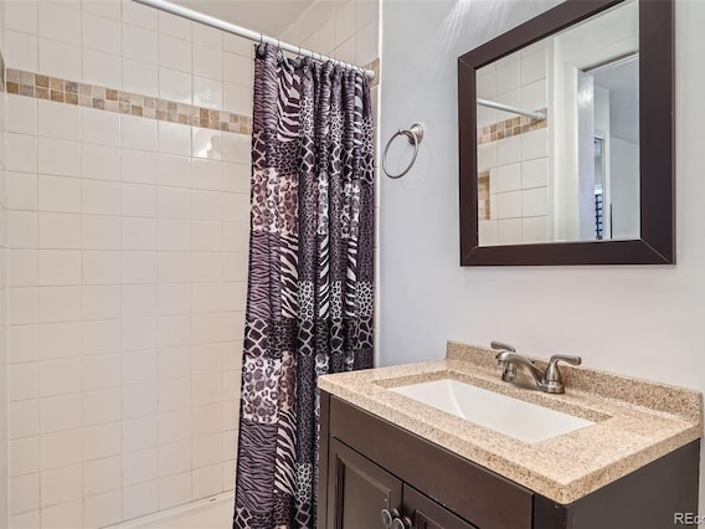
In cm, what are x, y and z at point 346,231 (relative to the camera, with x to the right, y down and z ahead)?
(-2, -12, 167)

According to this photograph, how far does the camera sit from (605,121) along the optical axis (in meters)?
1.05

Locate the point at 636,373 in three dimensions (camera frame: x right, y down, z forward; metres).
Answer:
(0.65, 0.25, 1.00)

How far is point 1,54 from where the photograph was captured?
1.83 meters

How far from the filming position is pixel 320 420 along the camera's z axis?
1.24 metres

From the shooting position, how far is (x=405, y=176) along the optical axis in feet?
5.51

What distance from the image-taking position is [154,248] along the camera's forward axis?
2.24m

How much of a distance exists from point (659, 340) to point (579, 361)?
17 cm

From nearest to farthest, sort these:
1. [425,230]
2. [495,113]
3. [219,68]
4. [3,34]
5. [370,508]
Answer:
1. [370,508]
2. [495,113]
3. [425,230]
4. [3,34]
5. [219,68]

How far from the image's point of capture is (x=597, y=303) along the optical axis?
107 centimetres

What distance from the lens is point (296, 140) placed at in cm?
156

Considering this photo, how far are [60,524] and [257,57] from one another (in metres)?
2.21

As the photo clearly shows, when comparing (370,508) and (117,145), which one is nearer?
(370,508)

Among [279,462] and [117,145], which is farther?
[117,145]

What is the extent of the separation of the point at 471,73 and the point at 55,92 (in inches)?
72.4

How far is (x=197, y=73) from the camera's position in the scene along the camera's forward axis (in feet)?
7.73

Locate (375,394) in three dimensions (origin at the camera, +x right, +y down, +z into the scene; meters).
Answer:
(0.06, 0.32, 1.08)

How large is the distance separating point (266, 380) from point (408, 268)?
647mm

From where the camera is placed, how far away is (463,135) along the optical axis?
1.40 meters

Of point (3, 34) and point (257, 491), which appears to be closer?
point (257, 491)

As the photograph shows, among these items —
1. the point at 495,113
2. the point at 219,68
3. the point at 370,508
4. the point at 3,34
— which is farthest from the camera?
the point at 219,68

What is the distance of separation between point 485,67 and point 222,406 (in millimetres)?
2095

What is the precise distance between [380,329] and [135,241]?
4.27 feet
